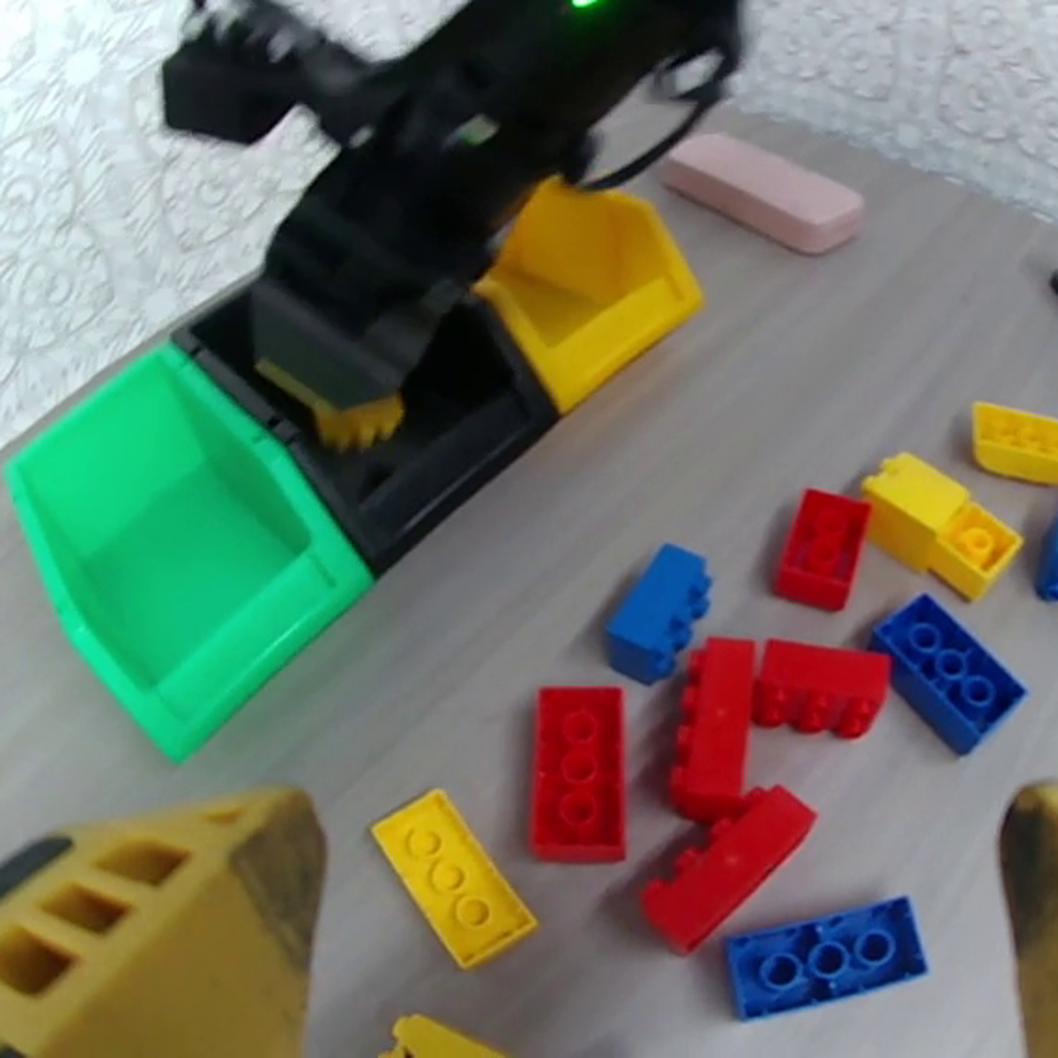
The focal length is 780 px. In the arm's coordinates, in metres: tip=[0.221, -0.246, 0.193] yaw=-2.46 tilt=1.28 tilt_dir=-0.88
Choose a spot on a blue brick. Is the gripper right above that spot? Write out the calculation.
Blue brick: pixel (827, 956)
Spot straight below the gripper: (659, 999)
Error right in the image ≈ 0.056 m
Error up in the image ≈ 0.011 m
Image right, in the arm's axes = (cos(yaw), sin(yaw)) = (cos(-2.46), sin(-2.46)) = (-0.777, -0.630)
Image up, in the arm's axes = (-sin(yaw), cos(yaw)) = (0.630, -0.777)
Move = error right × image right + error up × image up = 0.056 × (-0.777, -0.630) + 0.011 × (0.630, -0.777) = (-0.037, -0.044) m
Target = tip + move = (0.221, -0.246) + (-0.037, -0.044) = (0.184, -0.290) m
Distance to move = √((-0.037)² + (-0.044)²) = 0.057 m
Lined up (within 0.02 m)? 0.057 ≥ 0.02, so no
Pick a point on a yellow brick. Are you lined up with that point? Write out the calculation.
Yellow brick: pixel (455, 876)
Spot straight below the gripper: (659, 999)
Error right in the image ≈ -0.073 m
Error up in the image ≈ 0.042 m
Image right, in the arm's axes = (cos(yaw), sin(yaw)) = (cos(-2.46), sin(-2.46)) = (-0.777, -0.630)
Image up, in the arm's axes = (-sin(yaw), cos(yaw)) = (0.630, -0.777)
Move = error right × image right + error up × image up = -0.073 × (-0.777, -0.630) + 0.042 × (0.630, -0.777) = (0.083, 0.013) m
Target = tip + move = (0.221, -0.246) + (0.083, 0.013) = (0.304, -0.233) m
Distance to move = √(0.083² + 0.013²) = 0.084 m
Lined up (within 0.02 m)? 0.084 ≥ 0.02, so no
